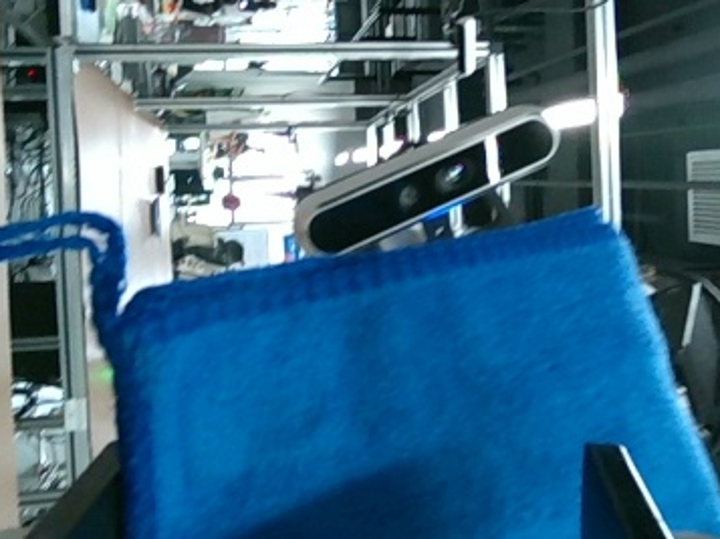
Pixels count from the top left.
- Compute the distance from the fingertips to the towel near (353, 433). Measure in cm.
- 1.9 centimeters
